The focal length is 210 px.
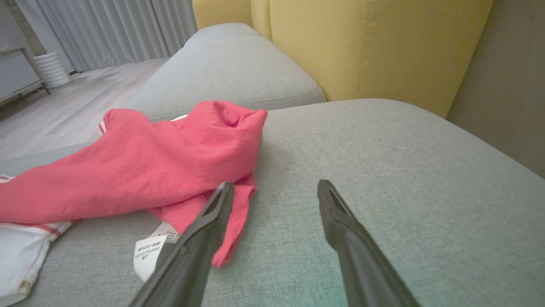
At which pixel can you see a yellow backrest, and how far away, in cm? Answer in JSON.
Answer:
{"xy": [362, 51], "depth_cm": 42.8}

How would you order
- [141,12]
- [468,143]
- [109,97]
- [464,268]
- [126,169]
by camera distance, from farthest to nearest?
[141,12] > [109,97] > [468,143] > [126,169] > [464,268]

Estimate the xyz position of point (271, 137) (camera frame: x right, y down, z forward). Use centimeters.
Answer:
(-0.2, -4.3, 27.0)

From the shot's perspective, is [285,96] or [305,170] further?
[285,96]

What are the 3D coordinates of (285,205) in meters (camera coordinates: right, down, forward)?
(0.011, 0.029, 0.179)

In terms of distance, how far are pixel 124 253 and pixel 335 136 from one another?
24.1cm

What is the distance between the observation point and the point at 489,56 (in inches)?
16.78

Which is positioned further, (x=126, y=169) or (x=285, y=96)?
(x=285, y=96)

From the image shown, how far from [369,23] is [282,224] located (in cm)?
43.4

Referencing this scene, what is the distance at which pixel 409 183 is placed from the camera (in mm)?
192

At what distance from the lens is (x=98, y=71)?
279.6 centimetres

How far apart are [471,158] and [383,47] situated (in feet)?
0.98

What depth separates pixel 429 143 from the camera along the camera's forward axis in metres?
0.24

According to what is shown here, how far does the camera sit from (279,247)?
0.15 meters

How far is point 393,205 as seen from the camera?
17.4 cm

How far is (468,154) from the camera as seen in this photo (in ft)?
0.74

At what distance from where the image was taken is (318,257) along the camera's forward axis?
5.68 inches

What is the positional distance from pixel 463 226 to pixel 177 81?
2.164 ft
